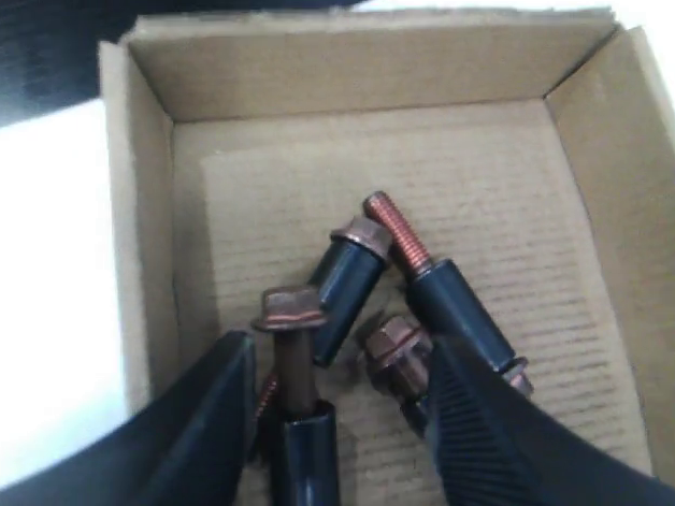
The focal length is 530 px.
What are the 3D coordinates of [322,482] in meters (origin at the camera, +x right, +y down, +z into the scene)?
(-0.004, 0.057, 0.136)

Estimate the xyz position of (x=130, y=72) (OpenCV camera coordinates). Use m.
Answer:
(-0.054, -0.047, 0.137)

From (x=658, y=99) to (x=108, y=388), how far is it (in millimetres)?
181

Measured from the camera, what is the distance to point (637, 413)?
0.586 ft

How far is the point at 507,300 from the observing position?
18.1 centimetres

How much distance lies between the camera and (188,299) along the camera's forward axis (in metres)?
0.160

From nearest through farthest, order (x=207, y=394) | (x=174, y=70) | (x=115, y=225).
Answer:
(x=207, y=394), (x=115, y=225), (x=174, y=70)

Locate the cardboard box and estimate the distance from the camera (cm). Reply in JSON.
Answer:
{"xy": [144, 210], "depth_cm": 13.3}

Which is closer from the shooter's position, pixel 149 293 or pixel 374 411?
pixel 149 293

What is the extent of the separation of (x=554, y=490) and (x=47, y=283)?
145 mm

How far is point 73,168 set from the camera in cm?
16.7

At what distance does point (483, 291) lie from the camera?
0.180 meters

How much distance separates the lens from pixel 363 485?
15.9 centimetres

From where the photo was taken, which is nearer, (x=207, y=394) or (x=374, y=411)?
(x=207, y=394)

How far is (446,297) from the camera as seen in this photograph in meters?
0.158

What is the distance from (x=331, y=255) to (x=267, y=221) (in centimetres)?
2.6

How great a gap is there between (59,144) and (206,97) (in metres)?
0.050

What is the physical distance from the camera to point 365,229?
159 millimetres
